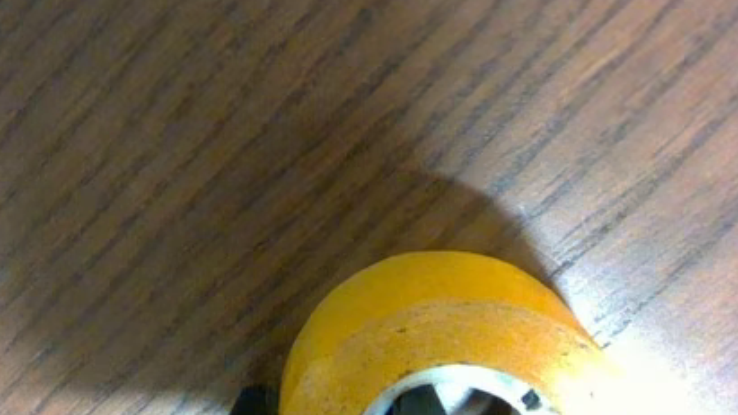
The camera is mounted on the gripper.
Question: If you stretched a string from the spot at pixel (401, 414) straight to the spot at pixel (386, 169), how long would it be? A rough figure will do.
Answer: 3 cm

Question: Quick one: depth of the spot at pixel (289, 141)? A rough figure will do.
Answer: 8 cm

Question: The spot at pixel (320, 74): more than 4 cm from the lens or not? Yes or no?
Answer: Yes

Question: So is the spot at pixel (329, 338) further from the camera than 3 cm, would you say? Yes or no?
Answer: Yes

